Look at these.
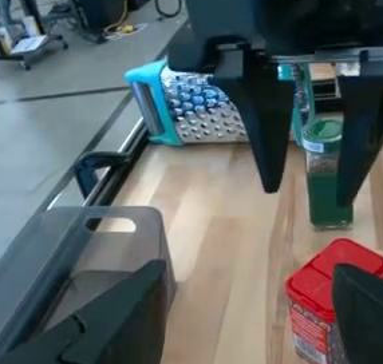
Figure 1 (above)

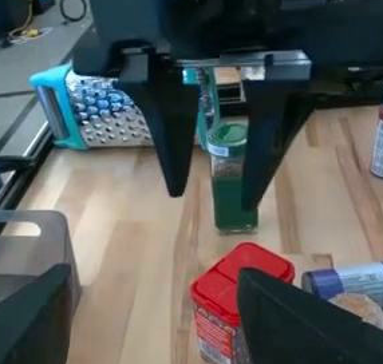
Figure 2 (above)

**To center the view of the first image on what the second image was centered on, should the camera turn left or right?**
right

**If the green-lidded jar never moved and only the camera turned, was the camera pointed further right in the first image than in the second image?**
no

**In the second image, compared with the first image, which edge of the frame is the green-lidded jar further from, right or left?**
right

